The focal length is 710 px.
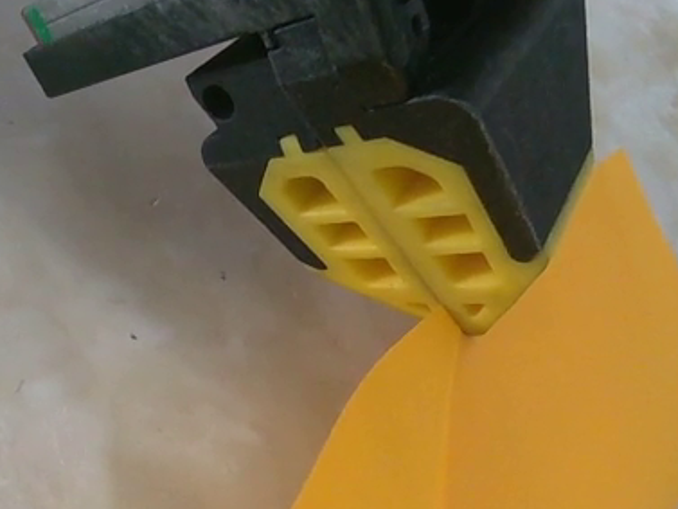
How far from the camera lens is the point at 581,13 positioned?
128mm

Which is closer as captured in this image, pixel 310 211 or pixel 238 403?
pixel 310 211

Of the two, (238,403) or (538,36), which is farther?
(238,403)

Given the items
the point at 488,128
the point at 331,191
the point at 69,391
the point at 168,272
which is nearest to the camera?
the point at 488,128

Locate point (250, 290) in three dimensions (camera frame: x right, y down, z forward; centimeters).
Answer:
(-2.2, 0.9, 17.6)

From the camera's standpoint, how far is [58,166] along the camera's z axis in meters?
0.17

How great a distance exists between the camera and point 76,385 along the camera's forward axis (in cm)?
14.3

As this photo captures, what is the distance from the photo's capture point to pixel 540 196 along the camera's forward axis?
0.375 feet

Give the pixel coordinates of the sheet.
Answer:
(558, 455)

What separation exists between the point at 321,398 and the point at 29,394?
6.7cm

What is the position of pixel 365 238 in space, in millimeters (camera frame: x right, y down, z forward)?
(5, -3, 132)

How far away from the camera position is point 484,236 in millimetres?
117

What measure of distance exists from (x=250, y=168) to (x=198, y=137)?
78mm

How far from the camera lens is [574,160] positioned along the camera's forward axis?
0.420 ft

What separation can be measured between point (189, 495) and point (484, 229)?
0.08 meters

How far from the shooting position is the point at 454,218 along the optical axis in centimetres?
12.0

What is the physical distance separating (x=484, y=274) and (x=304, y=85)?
51 millimetres

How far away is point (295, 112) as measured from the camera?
10.9cm
